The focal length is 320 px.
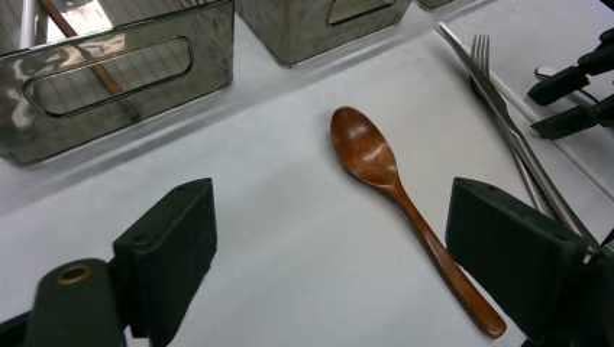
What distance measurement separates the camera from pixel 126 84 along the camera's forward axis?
0.732ft

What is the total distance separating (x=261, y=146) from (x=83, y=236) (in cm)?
12.1

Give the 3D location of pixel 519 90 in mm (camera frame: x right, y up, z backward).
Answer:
(213, 84, -313)

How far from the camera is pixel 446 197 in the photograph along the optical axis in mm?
241

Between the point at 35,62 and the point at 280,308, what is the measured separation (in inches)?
6.83

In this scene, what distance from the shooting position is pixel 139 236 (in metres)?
0.068

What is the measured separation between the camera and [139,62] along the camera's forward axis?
0.234m

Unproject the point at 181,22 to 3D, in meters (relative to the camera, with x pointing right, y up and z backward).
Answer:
(-0.068, 0.082, -0.169)

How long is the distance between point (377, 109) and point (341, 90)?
0.034 metres

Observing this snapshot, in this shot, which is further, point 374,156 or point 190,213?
point 374,156

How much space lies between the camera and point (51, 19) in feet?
0.769

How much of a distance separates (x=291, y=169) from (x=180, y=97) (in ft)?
0.303

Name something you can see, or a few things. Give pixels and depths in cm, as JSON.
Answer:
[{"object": "brown wooden spoon", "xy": [391, 188], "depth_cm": 22.1}]

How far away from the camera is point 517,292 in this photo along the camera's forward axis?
2.89 inches

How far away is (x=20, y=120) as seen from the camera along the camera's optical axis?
160 mm

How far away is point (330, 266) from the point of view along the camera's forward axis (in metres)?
0.201

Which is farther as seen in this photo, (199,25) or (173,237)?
(199,25)

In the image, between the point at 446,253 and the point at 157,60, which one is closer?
the point at 446,253
